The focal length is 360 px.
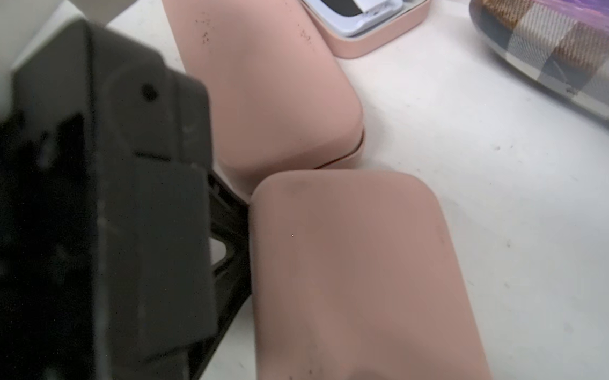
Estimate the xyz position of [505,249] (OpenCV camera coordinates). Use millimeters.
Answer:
(83, 24, 159)

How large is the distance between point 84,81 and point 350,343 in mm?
90

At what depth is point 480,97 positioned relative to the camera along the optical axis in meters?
0.197

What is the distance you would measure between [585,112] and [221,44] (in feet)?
0.599

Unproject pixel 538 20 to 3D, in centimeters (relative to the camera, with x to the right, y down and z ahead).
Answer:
(9.5, -6.5, 16.0)

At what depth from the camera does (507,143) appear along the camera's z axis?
18.4 cm

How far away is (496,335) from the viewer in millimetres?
144

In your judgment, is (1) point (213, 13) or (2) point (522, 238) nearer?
(2) point (522, 238)

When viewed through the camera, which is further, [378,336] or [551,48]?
[551,48]

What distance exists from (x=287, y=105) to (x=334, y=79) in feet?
0.082

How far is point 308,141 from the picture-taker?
0.512 ft

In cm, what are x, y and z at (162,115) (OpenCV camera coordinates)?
(-2.6, -1.3, 6.4)

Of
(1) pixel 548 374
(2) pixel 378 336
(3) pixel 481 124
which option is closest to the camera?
(2) pixel 378 336

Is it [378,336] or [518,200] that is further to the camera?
[518,200]

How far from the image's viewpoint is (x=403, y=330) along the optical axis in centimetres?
10.9

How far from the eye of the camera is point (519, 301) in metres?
0.150

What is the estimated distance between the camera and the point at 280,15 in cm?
19.0

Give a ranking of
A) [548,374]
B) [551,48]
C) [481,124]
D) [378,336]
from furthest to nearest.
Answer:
[481,124] → [551,48] → [548,374] → [378,336]

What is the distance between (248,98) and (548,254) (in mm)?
142

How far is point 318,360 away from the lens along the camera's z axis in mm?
101

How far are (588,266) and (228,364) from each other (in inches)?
5.89

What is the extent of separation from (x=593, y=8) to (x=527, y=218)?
0.320 ft

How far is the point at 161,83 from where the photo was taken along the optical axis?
6.5 cm
